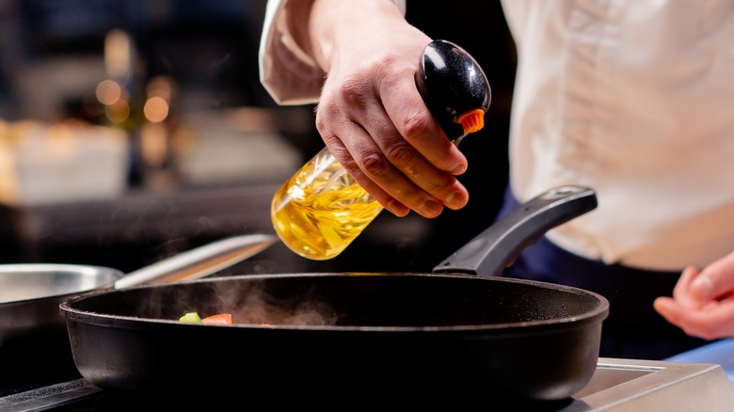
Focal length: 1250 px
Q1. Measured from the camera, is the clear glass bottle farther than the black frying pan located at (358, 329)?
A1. Yes.

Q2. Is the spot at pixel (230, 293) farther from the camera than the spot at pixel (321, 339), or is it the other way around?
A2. spot at pixel (230, 293)

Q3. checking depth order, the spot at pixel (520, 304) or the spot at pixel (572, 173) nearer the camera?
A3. spot at pixel (520, 304)

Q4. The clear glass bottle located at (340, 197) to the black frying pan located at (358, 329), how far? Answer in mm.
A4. 226

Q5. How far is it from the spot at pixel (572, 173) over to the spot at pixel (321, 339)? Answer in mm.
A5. 500

